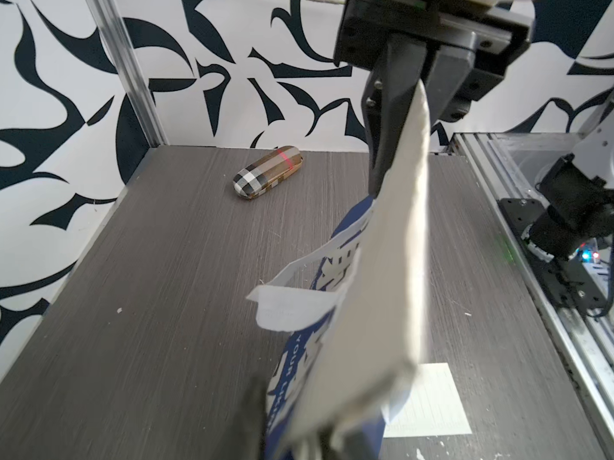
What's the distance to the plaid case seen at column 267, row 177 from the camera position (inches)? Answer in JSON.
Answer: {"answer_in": 22}
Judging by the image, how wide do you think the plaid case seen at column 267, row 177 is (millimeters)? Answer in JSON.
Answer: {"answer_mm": 59}
